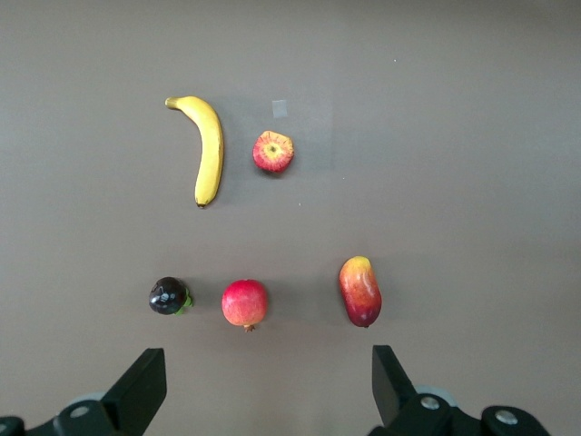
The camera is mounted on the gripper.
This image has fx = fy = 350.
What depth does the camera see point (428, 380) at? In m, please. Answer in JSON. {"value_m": 0.655}
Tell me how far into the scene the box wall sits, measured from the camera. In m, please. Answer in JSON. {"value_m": null}
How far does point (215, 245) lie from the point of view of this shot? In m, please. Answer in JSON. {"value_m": 0.627}
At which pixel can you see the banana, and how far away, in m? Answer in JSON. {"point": [208, 149], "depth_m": 0.579}
